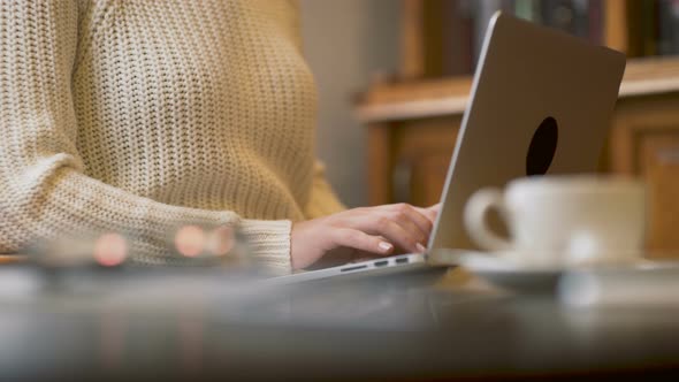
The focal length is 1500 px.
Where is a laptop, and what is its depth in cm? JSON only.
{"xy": [516, 129], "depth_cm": 135.8}
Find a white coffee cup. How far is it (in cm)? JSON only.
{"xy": [563, 219], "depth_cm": 105.4}
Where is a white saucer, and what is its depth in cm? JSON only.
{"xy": [531, 273], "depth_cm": 105.0}
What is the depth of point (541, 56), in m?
1.369
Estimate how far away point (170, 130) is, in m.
1.626
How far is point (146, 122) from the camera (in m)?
1.616
